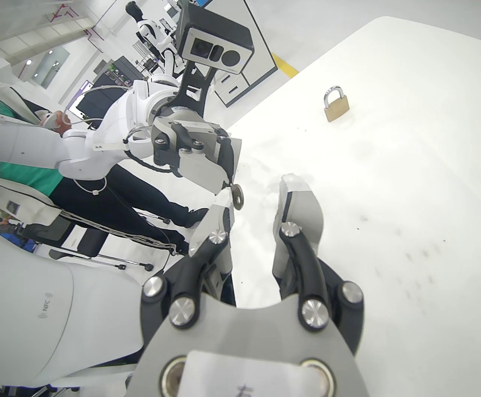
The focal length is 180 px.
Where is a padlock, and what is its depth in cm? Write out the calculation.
Pixel: (335, 109)
Opposite edges: (325, 107), (346, 96)
Size in the image = √((346 - 325)² + (107 - 96)²) = 24 px
True size ≈ 4.3 cm
Distance = focal length × true size / size in the image = 180 × 4.3 / 24 = 32.2 cm
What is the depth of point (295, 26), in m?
2.424
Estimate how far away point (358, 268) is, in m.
0.221
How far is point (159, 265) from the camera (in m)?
1.521
